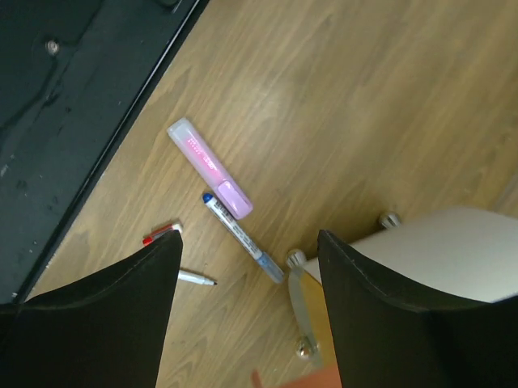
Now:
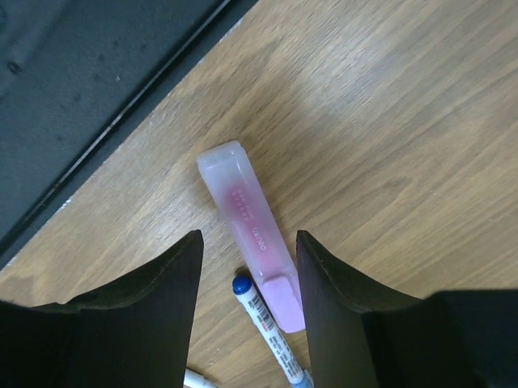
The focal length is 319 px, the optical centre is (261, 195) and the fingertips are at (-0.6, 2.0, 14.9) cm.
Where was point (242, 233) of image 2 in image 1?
[199, 162]
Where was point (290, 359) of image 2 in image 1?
[249, 240]
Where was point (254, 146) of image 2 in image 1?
[192, 119]
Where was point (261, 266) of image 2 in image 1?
[213, 178]
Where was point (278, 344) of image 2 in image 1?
[239, 231]
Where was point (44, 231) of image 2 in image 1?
[91, 197]
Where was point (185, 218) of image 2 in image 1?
[168, 166]
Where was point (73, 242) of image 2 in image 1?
[108, 200]
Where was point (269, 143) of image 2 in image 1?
[199, 116]
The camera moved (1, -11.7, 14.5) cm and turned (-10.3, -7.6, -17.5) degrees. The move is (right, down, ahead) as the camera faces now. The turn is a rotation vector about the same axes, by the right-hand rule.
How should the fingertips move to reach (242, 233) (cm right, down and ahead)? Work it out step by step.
Match in image 1: (199, 162)
Lens distortion: small
With the camera's turn undone = (199, 162) rotated by (10.3, 7.6, 17.5) degrees = (262, 93)
Shift in y = 93 - 233 = -140 px
Pixels from centre = 93 - 195 = -102 px
Depth = (focal length · move down - pixels from centre · move ahead) / shift = (319 · (-11.7) - (-102) · 14.5) / (-140) = (-3732.3 - (-1479)) / (-140) = -2253.3 / (-140) = 16.1 cm
Right of the camera = (x - centre x) · depth / focal length = (242 - 261) · 16.1 / 319 = -1.0 cm
Down from the camera = (y - centre y) · depth / focal length = (233 - 195) · 16.1 / 319 = 1.9 cm
From the fingertips = (right, down, depth) - fingertips = (-1.0, 1.9, 16.1) - (-0.6, 2.0, 14.9) = (-0.4, -0.1, 1.2) cm
If I closed now, would that point be between the fingertips? maybe
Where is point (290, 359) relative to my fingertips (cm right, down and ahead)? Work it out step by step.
Match in image 1: (249, 240)
Lens distortion: small
With the camera's turn undone = (249, 240) rotated by (10.3, 7.6, 17.5) degrees = (287, 184)
Shift in y = 184 - 359 = -175 px
Pixels from centre = 184 - 195 = -11 px
Depth = (focal length · move down - pixels from centre · move ahead) / shift = (319 · (-11.7) - (-11) · 14.5) / (-175) = (-3732.3 - (-159.5)) / (-175) = -3572.8 / (-175) = 20.4 cm
Right of the camera = (x - centre x) · depth / focal length = (290 - 261) · 20.4 / 319 = 1.9 cm
Down from the camera = (y - centre y) · depth / focal length = (359 - 195) · 20.4 / 319 = 10.5 cm
From the fingertips = (right, down, depth) - fingertips = (1.9, 10.5, 20.4) - (-0.6, 2.0, 14.9) = (2.5, 8.5, 5.5) cm
If I closed now, would that point be between the fingertips? no
